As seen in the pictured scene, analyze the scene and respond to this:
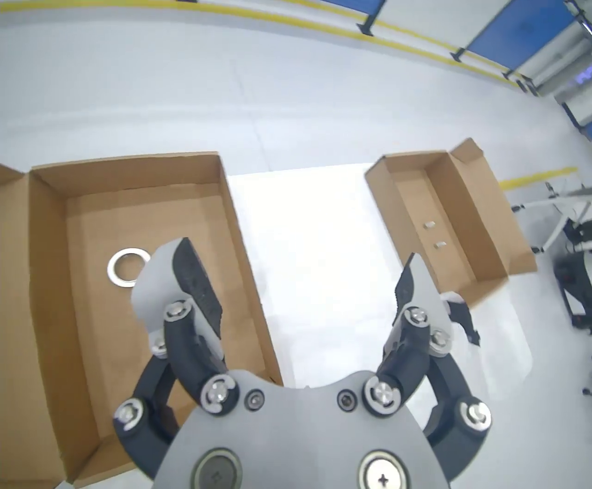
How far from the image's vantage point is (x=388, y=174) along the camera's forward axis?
419mm

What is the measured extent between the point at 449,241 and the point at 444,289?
122 mm

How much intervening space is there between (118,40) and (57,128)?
630mm

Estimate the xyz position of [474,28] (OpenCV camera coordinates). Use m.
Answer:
(1.815, -2.175, 1.923)

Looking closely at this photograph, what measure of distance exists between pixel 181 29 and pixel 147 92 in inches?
21.50

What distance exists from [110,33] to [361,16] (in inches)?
70.21

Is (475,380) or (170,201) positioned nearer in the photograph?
(170,201)

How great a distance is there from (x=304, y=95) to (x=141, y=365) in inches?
59.66

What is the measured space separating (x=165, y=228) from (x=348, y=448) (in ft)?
1.14

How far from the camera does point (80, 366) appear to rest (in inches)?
9.08

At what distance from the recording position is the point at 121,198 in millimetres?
312

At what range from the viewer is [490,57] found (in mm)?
2282

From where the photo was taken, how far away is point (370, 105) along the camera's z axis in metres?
1.49

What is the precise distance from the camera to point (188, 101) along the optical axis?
1.07m

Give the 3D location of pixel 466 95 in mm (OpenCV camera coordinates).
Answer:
(1751, -1515, 2085)

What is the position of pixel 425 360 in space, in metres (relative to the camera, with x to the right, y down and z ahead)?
(0.044, 0.038, 0.072)

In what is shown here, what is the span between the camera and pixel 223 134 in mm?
1061

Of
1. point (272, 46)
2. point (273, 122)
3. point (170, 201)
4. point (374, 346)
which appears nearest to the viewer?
point (170, 201)

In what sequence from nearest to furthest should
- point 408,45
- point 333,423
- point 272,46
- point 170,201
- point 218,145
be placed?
point 333,423 → point 170,201 → point 218,145 → point 272,46 → point 408,45

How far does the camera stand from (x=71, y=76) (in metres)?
0.93

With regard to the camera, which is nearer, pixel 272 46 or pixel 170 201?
pixel 170 201

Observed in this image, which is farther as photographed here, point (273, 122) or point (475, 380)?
point (273, 122)

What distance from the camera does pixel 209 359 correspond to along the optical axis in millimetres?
74
